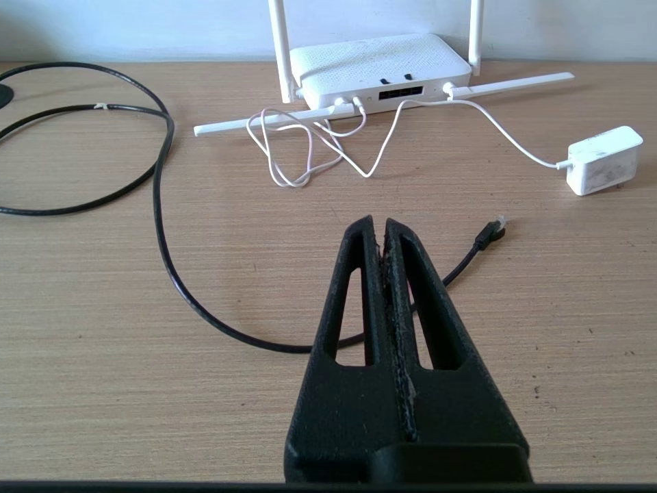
> From the camera's point of view, is the plug @ [492, 232] or pixel [484, 99] farther away? Answer in a sentence.
It's pixel [484, 99].
> Tell me the distance from the viewpoint to pixel [182, 87]. A rough figure will do. Answer in a sentence.
I'd estimate 23 inches.
> I need to know: is pixel [129, 226] over 12 inches from the camera? Yes or no?
yes
